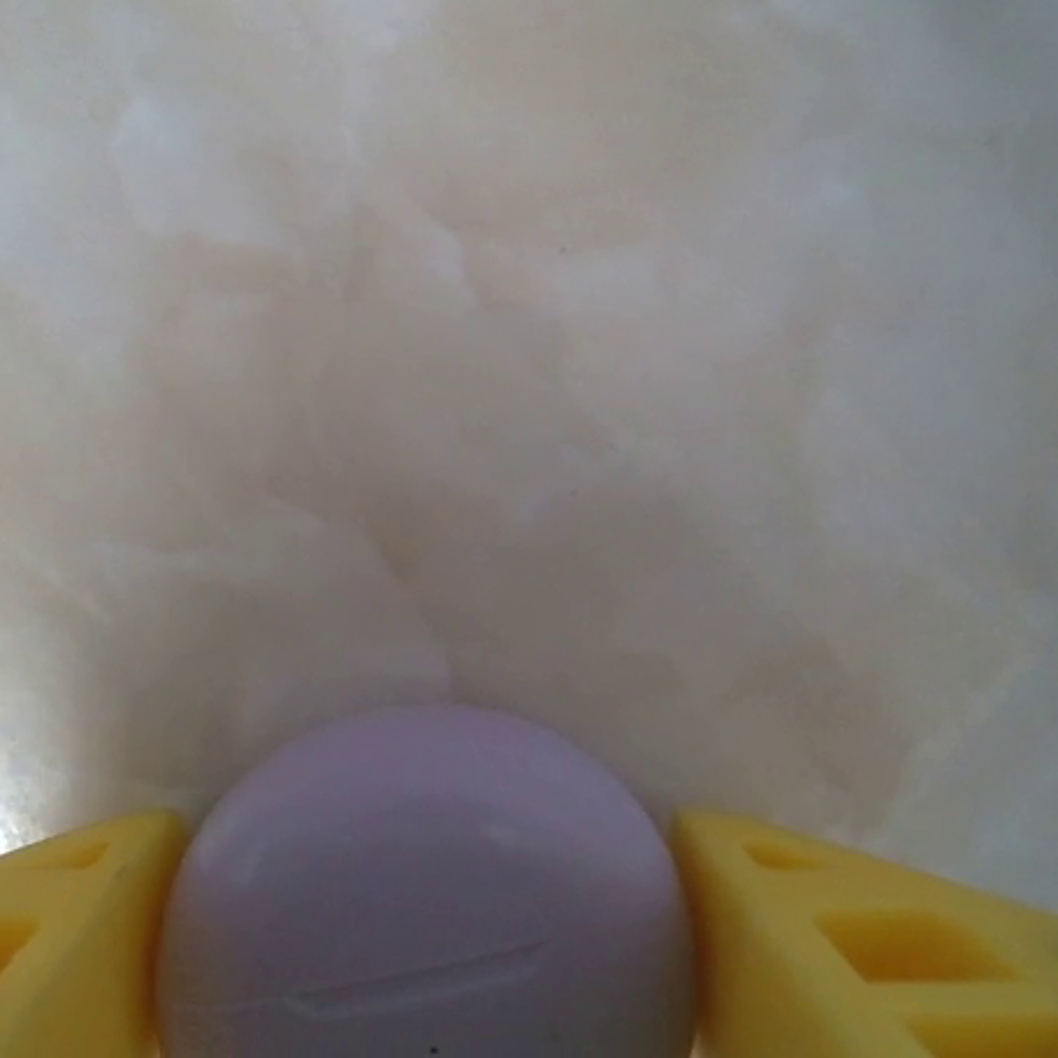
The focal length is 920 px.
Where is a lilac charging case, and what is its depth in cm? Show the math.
Pixel: (430, 882)
Opposite edges: (177, 881), (676, 881)
Size in the image = 676 - 177 = 499 px
Actual size ≈ 4.3 cm
Distance from the camera = focal length · actual size / size in the image = 920 · 4.3 / 499 = 7.9 cm
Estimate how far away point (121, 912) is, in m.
0.074
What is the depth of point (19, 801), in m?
0.093
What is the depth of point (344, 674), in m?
0.092
